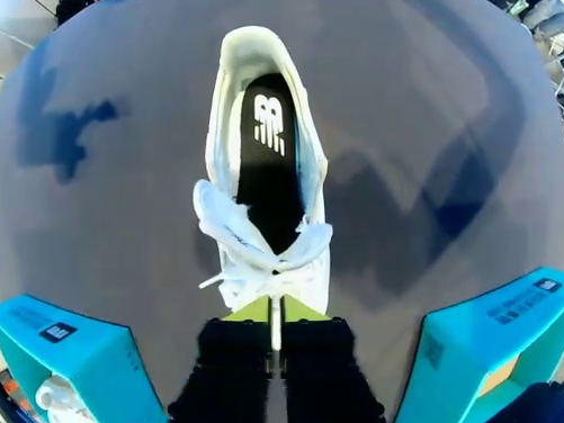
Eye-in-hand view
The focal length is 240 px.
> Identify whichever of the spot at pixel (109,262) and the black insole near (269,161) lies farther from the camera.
spot at pixel (109,262)
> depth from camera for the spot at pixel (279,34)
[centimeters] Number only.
24.3
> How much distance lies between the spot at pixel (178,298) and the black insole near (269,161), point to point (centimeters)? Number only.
19.8
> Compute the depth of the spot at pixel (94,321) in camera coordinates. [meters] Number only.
0.253
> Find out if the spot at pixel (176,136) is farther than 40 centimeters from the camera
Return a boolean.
false
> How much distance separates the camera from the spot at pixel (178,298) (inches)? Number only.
10.2
